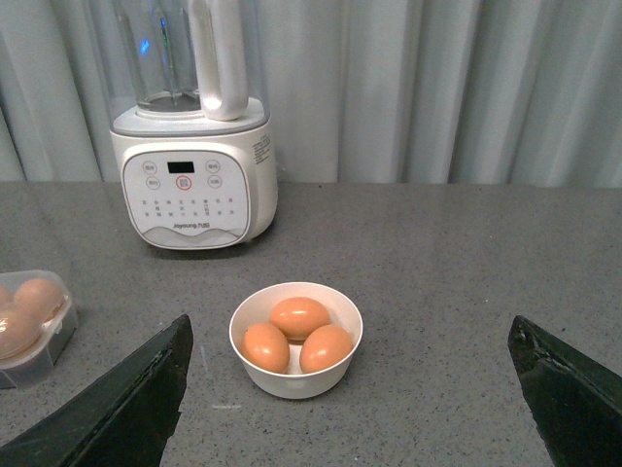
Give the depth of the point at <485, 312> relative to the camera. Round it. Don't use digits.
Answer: Forty-three centimetres.
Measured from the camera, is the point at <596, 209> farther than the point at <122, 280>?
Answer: Yep.
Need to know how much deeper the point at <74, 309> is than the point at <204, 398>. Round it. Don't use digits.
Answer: Seven centimetres.
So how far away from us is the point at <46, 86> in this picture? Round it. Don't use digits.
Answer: Sixty-five centimetres.
